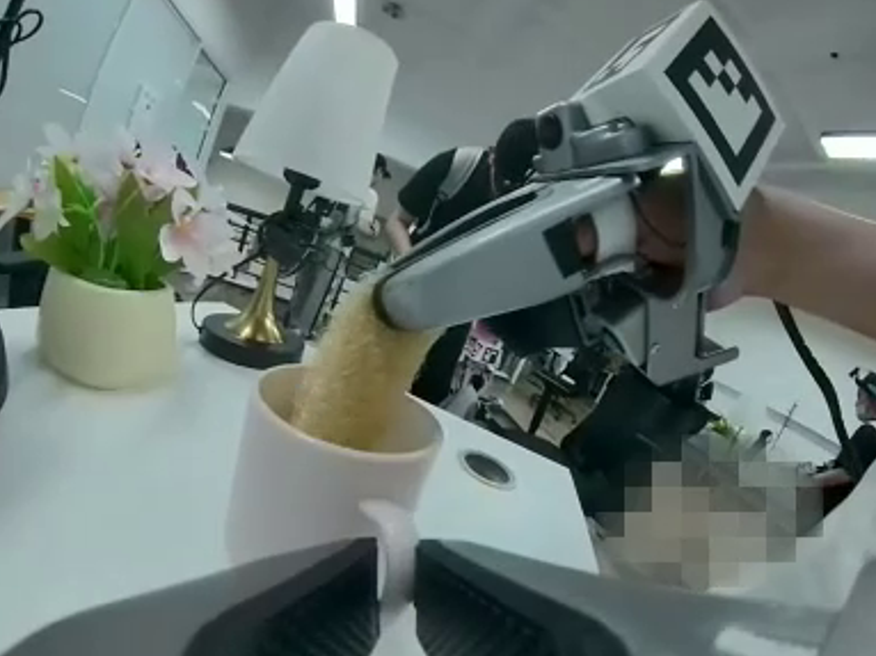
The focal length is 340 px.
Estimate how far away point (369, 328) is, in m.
0.138
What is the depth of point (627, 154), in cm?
10.2
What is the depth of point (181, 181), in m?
0.225
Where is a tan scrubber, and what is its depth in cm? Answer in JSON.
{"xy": [364, 366], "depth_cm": 14.1}
